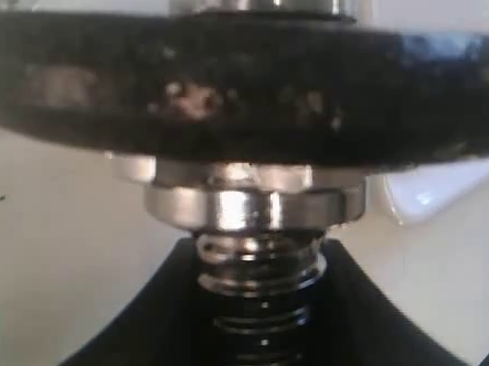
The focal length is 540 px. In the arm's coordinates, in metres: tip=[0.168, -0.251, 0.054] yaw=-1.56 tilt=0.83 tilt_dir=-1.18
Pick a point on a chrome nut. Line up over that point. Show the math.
Chrome nut: pixel (253, 206)
Spot straight below the gripper: (164, 246)
Offset right in the picture ≈ -0.032 m, ignoring height (the point only appears right of the landing spot because of the viewpoint)
Offset up in the picture ≈ 0.025 m
Picture right, in the arm's axes = (cos(yaw), sin(yaw)) = (cos(-1.56), sin(-1.56)) = (0.011, -1.000)
Picture up, in the arm's axes = (-sin(yaw), cos(yaw)) = (1.000, 0.011)
Move = offset right · picture right + offset up · picture up = -0.032 · (0.011, -1.000) + 0.025 · (1.000, 0.011) = (0.025, 0.032) m
Target = tip + move = (0.168, -0.251) + (0.025, 0.032) = (0.193, -0.219) m
Length of the move = √(0.025² + 0.032²) = 0.041 m
Lined up already (within 0.02 m)? 0.041 ≥ 0.02, so no
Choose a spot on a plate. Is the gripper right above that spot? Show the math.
Plate: pixel (253, 97)
Spot straight below the gripper: (164, 246)
Offset right in the picture ≈ -0.047 m, ignoring height (the point only appears right of the landing spot because of the viewpoint)
Offset up in the picture ≈ 0.042 m
Picture right, in the arm's axes = (cos(yaw), sin(yaw)) = (cos(-1.56), sin(-1.56)) = (0.011, -1.000)
Picture up, in the arm's axes = (-sin(yaw), cos(yaw)) = (1.000, 0.011)
Move = offset right · picture right + offset up · picture up = -0.047 · (0.011, -1.000) + 0.042 · (1.000, 0.011) = (0.041, 0.047) m
Target = tip + move = (0.168, -0.251) + (0.041, 0.047) = (0.209, -0.204) m
Length of the move = √(0.041² + 0.047²) = 0.062 m
Lined up (within 0.02 m)? 0.062 ≥ 0.02, so no
